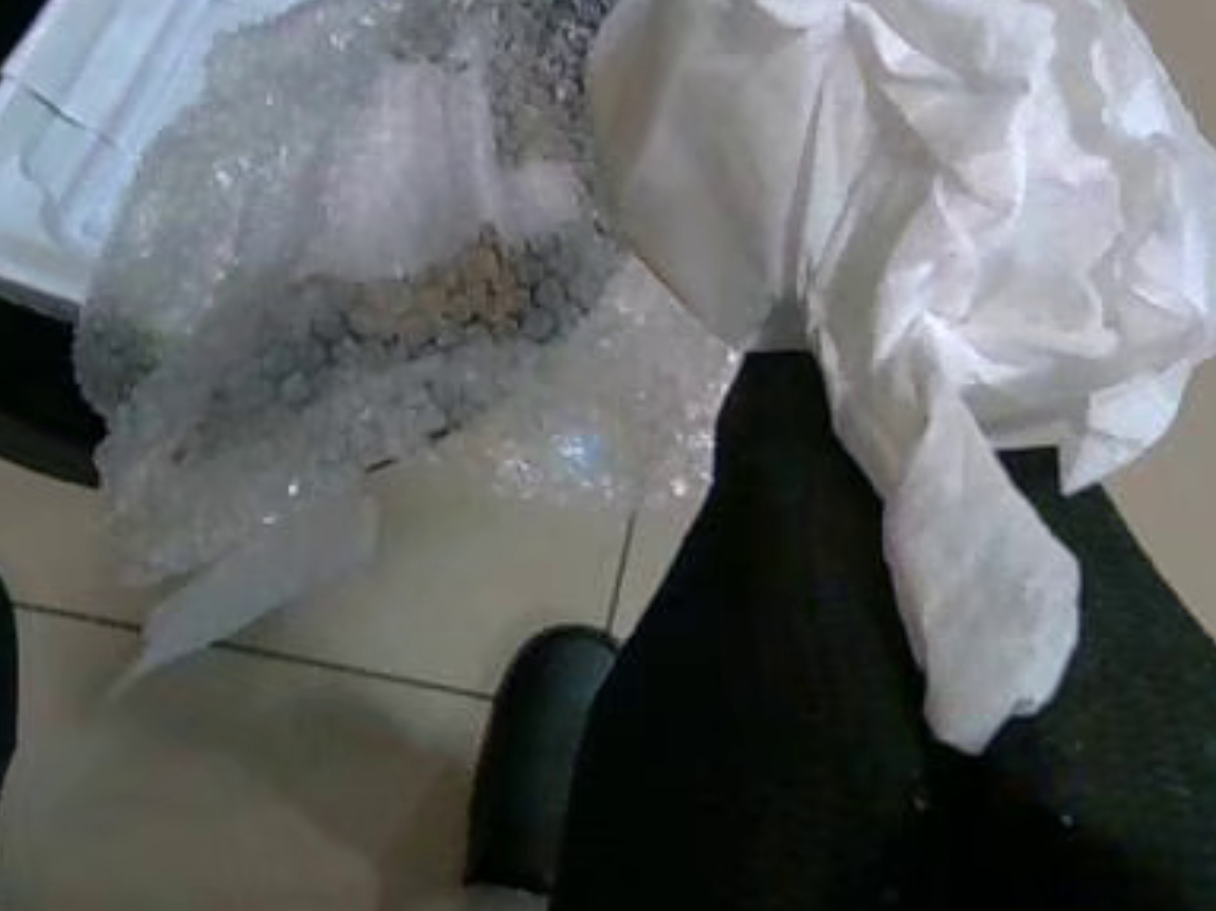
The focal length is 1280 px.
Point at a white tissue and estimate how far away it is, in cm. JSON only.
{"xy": [906, 150], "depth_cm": 8.5}
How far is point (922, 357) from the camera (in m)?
0.077
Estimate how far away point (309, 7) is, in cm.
34.7
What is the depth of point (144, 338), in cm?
30.9
